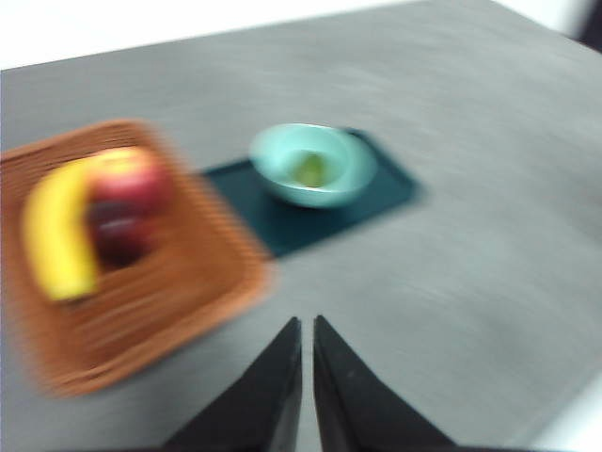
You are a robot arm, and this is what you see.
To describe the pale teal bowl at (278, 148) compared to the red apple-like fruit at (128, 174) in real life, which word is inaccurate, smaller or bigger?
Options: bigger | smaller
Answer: smaller
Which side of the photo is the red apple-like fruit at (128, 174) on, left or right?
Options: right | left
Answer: left
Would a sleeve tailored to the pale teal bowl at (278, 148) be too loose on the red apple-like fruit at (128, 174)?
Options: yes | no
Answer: yes
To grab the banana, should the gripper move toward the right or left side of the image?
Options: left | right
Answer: left
